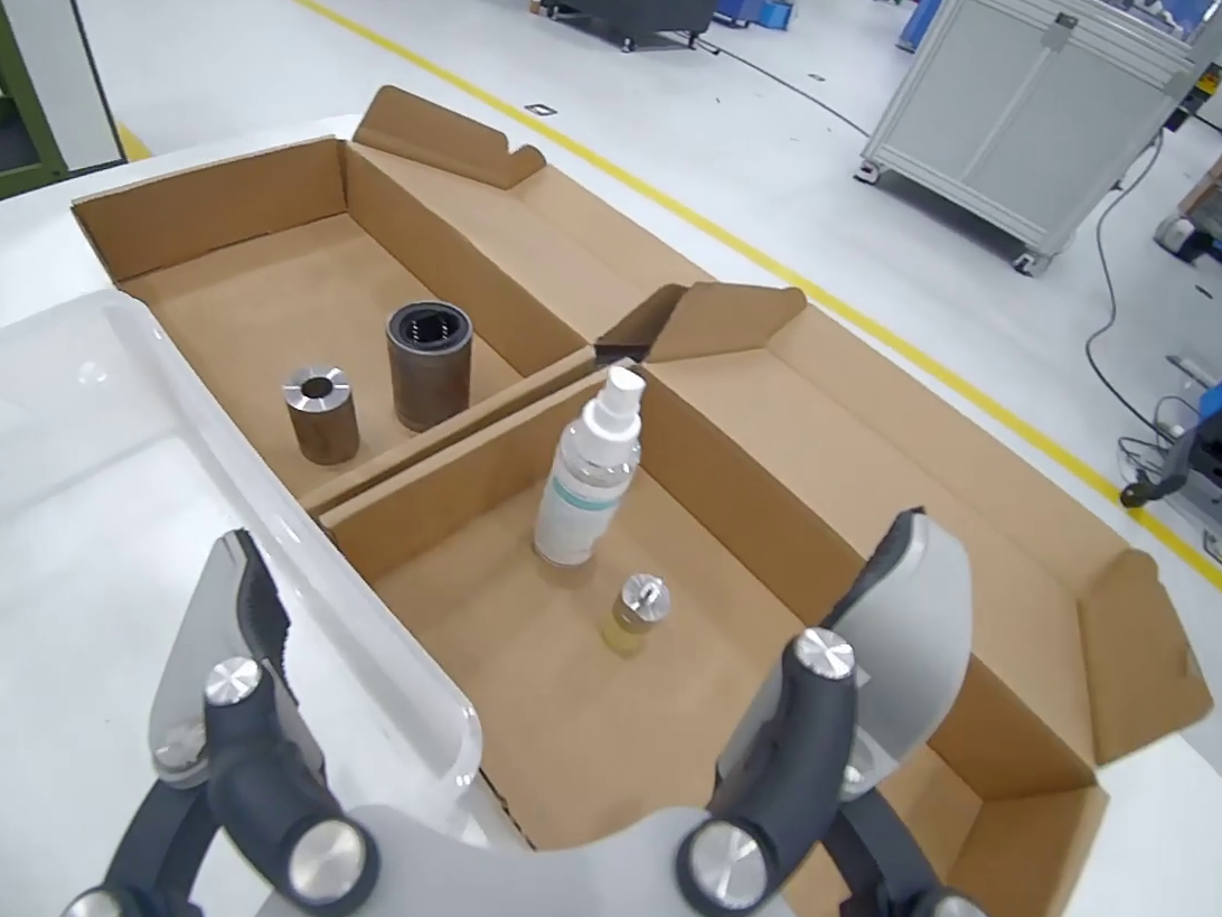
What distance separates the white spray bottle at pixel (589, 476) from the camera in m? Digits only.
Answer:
0.251
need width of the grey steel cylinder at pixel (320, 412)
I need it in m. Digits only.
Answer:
0.037
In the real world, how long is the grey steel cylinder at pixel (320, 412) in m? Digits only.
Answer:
0.060
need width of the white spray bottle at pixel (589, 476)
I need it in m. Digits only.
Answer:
0.039
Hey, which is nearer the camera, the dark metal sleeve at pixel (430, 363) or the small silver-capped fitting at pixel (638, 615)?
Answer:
small silver-capped fitting
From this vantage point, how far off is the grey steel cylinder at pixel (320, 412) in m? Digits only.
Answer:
0.304
